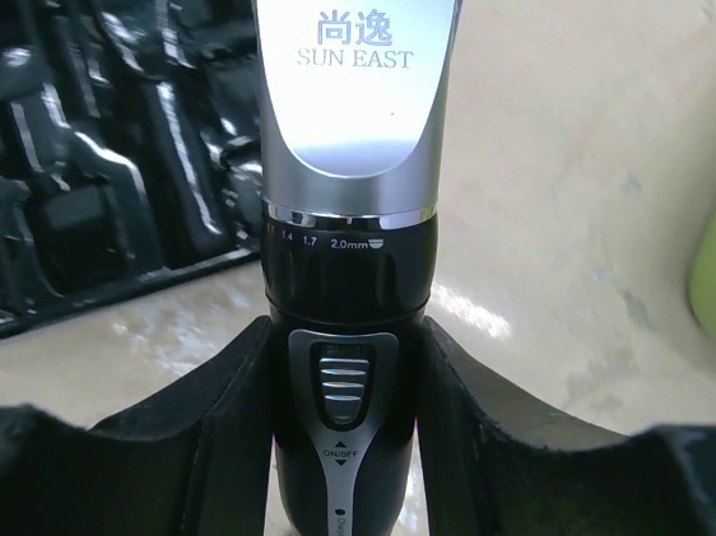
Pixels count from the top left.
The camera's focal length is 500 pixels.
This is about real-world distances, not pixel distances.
| est. distance the spot at pixel column 352, row 159 to the spot at pixel column 477, row 290 | 283 millimeters |
| range offset the spot at pixel column 692, row 394 behind the spot at pixel column 93, row 115 | 94 millimeters |
| farther one between the spot at pixel column 352, row 159 and the spot at pixel column 477, row 290 | The spot at pixel column 477, row 290 |
| the spot at pixel column 503, row 241 camera depth | 365 millimeters |
| the spot at pixel column 600, row 330–the spot at pixel column 503, row 241 distance | 101 millimeters |
| Euclidean the spot at pixel column 692, row 394–the spot at pixel column 670, row 310 | 68 millimeters |
| the spot at pixel column 670, row 310 camera range | 379 millimeters |
| distance camera to the spot at pixel column 600, row 330 | 375 millimeters |
